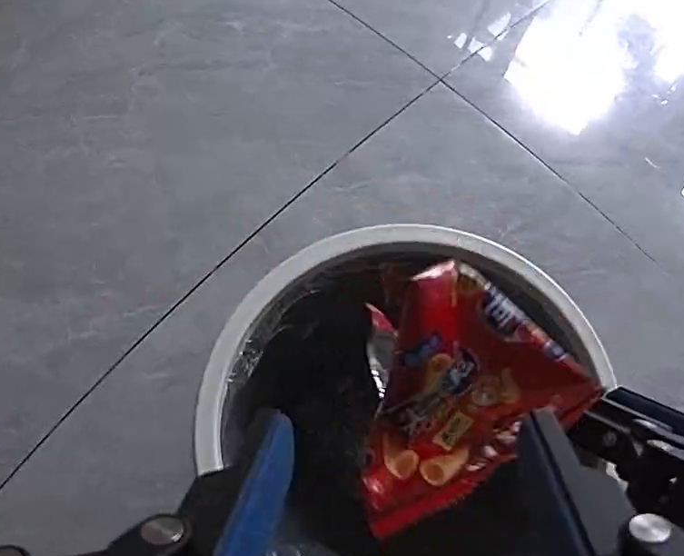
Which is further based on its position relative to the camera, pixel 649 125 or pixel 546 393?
pixel 649 125

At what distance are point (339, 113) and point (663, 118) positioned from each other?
531 millimetres

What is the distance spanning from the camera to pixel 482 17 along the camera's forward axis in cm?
79.6

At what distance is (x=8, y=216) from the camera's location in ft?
1.953

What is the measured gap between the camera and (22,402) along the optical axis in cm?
52.1

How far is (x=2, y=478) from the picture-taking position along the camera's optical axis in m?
0.488

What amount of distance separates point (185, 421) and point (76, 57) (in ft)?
1.738

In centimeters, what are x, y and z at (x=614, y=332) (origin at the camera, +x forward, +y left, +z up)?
(62.3, -33.1, -6.7)

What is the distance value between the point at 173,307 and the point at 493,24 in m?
0.636

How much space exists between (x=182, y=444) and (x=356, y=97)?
47.4cm

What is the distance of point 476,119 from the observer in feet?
2.347

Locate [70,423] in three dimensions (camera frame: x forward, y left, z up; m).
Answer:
(0.521, 0.287, -0.150)

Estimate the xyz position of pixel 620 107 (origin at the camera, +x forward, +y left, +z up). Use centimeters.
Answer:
(76.3, -42.9, 26.9)

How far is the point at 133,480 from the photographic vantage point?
1.669ft

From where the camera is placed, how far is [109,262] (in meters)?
0.589

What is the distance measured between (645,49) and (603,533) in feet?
3.311

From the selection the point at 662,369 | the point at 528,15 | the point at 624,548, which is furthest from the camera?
the point at 528,15

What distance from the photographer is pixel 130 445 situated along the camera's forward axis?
1.710 feet

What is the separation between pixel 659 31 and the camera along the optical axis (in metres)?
0.860

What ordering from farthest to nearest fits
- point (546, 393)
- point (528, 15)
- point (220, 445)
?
point (528, 15) → point (220, 445) → point (546, 393)

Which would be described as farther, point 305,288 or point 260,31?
point 260,31

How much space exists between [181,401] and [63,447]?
0.141 meters

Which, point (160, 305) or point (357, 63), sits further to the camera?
point (357, 63)
